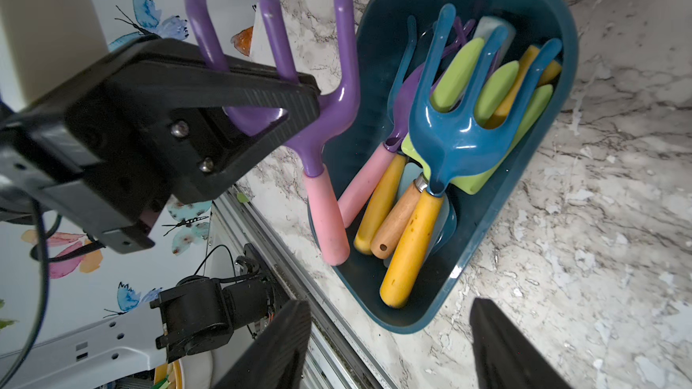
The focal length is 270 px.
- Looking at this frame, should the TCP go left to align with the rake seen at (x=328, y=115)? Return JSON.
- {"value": true}
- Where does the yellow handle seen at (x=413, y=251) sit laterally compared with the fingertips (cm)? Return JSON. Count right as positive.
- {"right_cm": 1.9}
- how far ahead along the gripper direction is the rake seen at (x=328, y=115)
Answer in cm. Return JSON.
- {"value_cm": 6.0}
